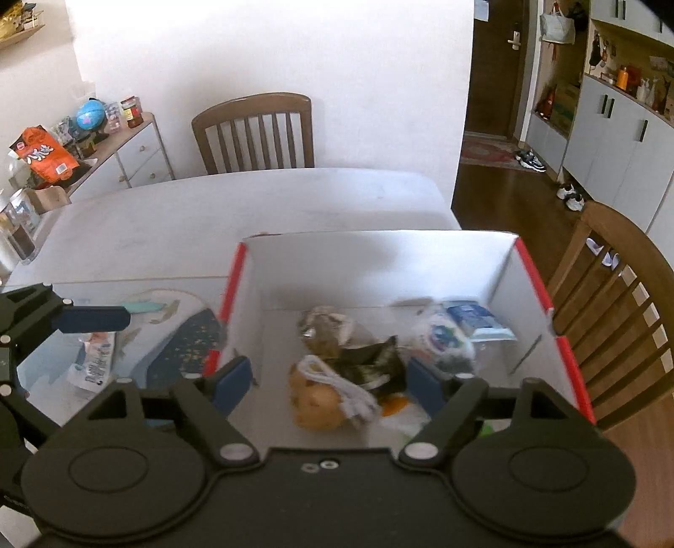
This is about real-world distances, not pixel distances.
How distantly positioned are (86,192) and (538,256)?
208.7 cm

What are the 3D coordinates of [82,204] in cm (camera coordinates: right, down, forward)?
(-68.7, -23.3, 64.3)

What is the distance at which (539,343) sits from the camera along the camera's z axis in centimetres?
23.1

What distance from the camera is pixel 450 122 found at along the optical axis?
3.497ft

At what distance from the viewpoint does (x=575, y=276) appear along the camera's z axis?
1313 millimetres

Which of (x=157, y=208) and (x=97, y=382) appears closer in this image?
(x=97, y=382)

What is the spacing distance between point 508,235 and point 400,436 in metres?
0.215

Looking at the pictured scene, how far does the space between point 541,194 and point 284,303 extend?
92.10 inches

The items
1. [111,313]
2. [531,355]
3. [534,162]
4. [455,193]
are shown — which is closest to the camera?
[111,313]

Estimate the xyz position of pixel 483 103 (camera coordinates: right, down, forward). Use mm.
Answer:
(1384, -1677, 2235)

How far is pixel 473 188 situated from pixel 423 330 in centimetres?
199.9

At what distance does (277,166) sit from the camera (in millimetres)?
1222

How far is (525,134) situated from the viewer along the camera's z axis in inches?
88.74

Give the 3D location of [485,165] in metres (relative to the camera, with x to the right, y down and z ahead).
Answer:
(1.216, -0.976, 2.129)

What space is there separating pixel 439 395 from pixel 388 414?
156mm

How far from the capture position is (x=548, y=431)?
5.4 centimetres

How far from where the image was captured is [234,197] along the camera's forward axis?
1.806ft

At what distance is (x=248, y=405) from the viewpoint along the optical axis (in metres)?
0.281

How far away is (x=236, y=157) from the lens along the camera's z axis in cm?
115.3

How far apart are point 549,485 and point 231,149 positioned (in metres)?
1.328

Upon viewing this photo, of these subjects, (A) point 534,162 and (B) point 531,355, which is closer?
(B) point 531,355

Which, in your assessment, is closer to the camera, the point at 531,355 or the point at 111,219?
the point at 531,355

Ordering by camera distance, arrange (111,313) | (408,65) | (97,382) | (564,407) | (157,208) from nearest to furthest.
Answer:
(564,407) < (111,313) < (97,382) < (157,208) < (408,65)
